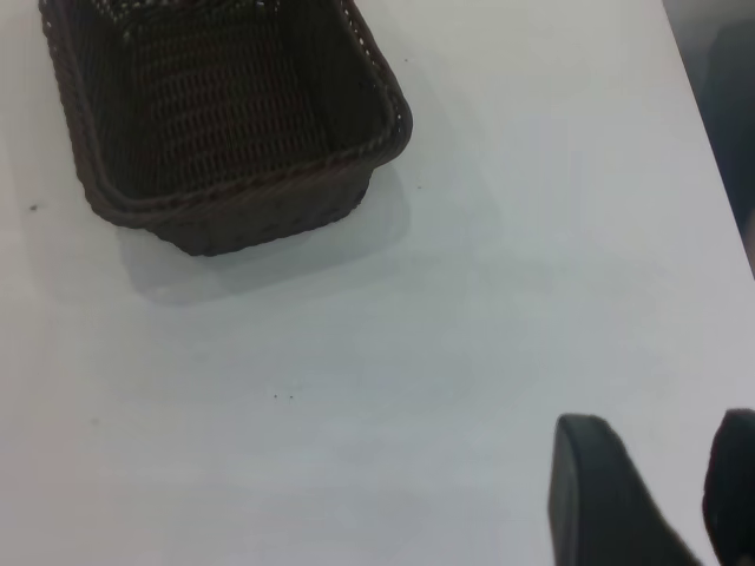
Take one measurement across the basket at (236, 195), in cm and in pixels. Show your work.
Actual span ≈ 20.4 cm
Edges: (67, 127), (412, 127)
Apparent span = 412 − 67 = 345 px
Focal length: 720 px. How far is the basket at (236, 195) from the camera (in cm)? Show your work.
Depth = focal length × actual span ÷ apparent span = 720 × 20.4 ÷ 345 = 42.6 cm
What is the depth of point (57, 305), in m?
0.481
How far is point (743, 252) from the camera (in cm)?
53.6
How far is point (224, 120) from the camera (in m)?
0.562
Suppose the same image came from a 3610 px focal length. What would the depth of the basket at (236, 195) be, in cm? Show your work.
Depth = focal length × actual span ÷ apparent span = 3610 × 20.4 ÷ 345 = 213.5 cm
